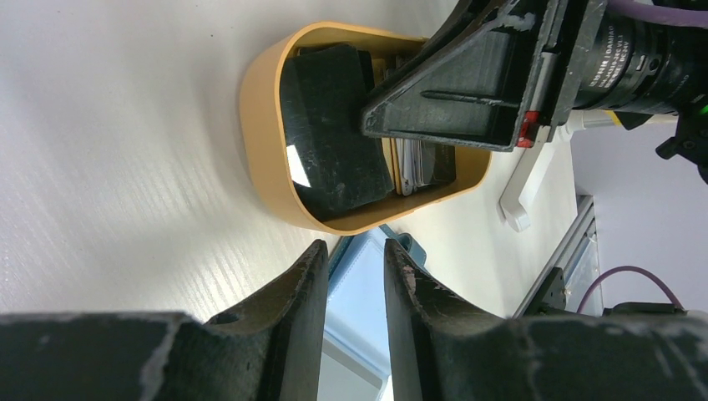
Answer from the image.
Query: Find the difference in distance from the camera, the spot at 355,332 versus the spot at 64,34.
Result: About 94 mm further away.
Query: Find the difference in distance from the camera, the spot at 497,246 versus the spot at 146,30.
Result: About 232 mm further away.
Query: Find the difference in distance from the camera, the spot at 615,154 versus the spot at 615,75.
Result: About 402 mm further away.
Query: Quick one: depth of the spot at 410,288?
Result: 92 mm, roughly.
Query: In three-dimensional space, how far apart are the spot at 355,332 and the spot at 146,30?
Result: Just about 193 mm.
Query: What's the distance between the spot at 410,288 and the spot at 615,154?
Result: They're about 653 mm apart.
